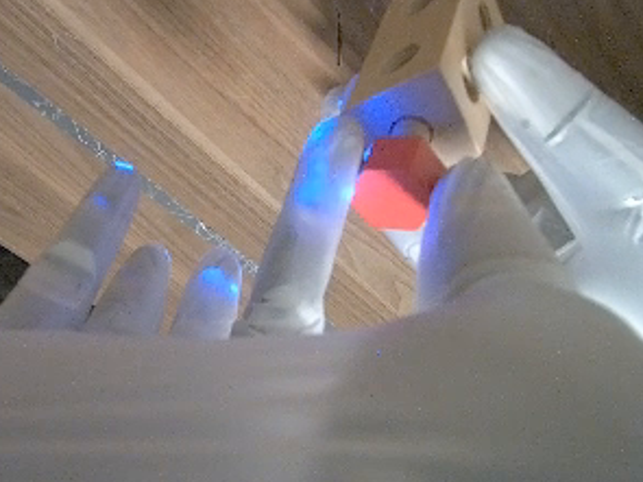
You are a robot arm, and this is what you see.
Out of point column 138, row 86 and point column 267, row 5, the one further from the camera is point column 138, row 86.
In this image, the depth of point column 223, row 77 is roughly 30.6 centimetres.
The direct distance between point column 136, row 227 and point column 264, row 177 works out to 15.0 centimetres.
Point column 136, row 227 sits 43.1 centimetres from the camera.
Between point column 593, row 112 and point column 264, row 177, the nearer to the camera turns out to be point column 593, row 112.
